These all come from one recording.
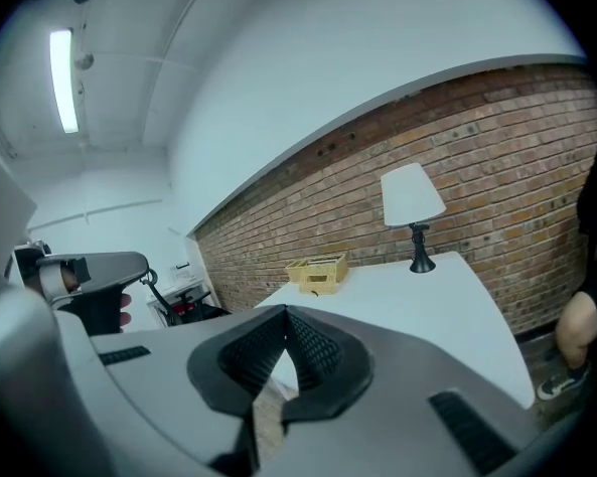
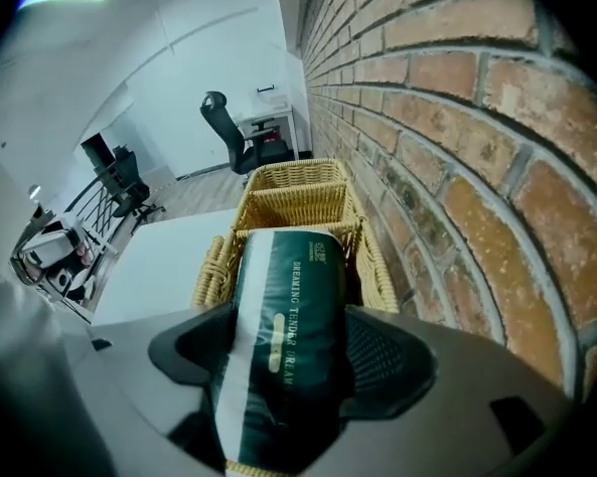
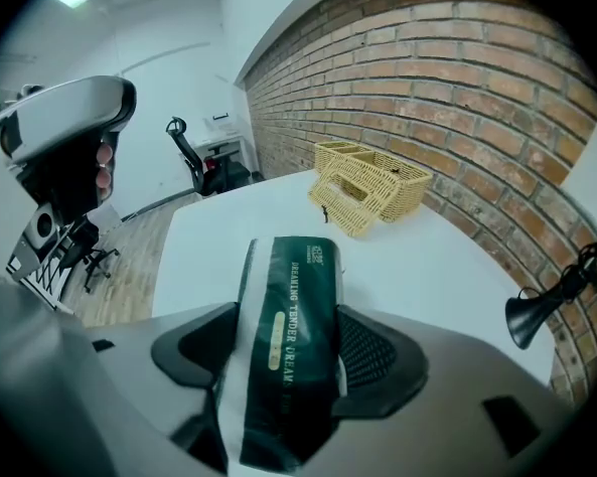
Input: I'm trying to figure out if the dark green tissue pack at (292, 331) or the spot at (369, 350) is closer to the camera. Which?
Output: the spot at (369, 350)
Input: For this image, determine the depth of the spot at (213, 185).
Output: 129.3 cm
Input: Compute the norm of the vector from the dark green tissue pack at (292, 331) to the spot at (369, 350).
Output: 4.0 cm
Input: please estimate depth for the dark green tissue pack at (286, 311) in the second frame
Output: 8.2 cm
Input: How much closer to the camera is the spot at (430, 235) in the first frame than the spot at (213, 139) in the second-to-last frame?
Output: 133.0 cm
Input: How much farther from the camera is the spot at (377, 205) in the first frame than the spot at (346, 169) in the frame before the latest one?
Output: 16.2 cm
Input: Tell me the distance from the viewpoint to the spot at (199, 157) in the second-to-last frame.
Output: 212.7 cm
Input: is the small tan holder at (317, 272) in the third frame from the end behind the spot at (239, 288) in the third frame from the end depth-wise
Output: no
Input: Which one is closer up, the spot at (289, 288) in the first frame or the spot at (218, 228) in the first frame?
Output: the spot at (289, 288) in the first frame
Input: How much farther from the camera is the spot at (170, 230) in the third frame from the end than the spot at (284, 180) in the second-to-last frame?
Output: 174.1 cm
